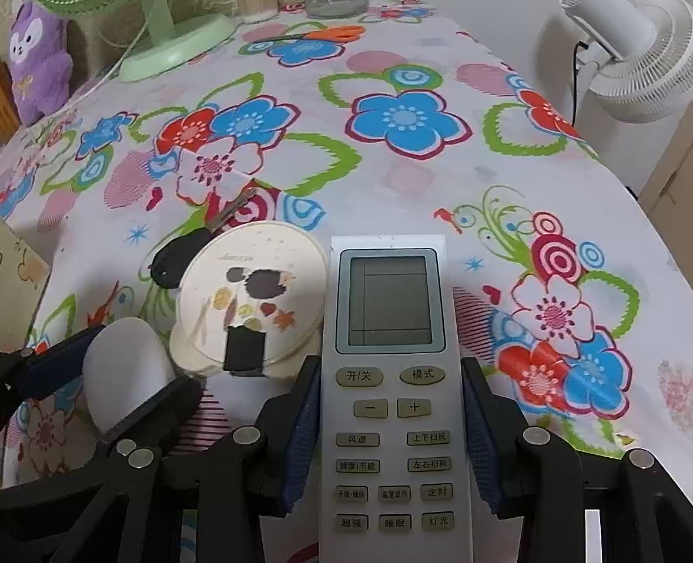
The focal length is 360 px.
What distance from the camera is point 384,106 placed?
0.761 ft

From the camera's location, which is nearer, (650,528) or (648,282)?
(650,528)

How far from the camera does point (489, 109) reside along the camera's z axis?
0.736 ft

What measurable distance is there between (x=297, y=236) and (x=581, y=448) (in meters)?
0.150

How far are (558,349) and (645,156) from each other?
115.6cm

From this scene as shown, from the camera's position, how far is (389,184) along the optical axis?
0.189 meters

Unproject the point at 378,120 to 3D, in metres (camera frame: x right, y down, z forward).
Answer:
(0.019, -0.106, 0.223)

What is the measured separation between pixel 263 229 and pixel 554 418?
0.490ft

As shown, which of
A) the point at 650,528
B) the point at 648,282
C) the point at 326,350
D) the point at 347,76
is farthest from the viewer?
the point at 347,76

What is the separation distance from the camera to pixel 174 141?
0.789ft

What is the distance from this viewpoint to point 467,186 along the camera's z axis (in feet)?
0.602

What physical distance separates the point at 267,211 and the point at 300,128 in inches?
3.00

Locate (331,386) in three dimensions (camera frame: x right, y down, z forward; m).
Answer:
(-0.005, 0.032, 0.106)

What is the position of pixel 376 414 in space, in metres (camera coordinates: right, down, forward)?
(0.008, 0.039, 0.100)

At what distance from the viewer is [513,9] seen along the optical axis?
0.470m

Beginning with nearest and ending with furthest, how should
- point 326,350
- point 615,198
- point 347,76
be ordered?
point 326,350, point 615,198, point 347,76

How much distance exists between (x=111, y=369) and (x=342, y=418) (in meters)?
0.103

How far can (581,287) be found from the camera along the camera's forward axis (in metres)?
0.144

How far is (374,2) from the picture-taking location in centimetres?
39.6

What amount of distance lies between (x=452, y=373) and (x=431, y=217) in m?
0.093

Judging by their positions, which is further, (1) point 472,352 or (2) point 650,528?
(1) point 472,352

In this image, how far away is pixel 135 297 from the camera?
0.554ft

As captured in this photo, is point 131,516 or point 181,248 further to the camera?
point 181,248
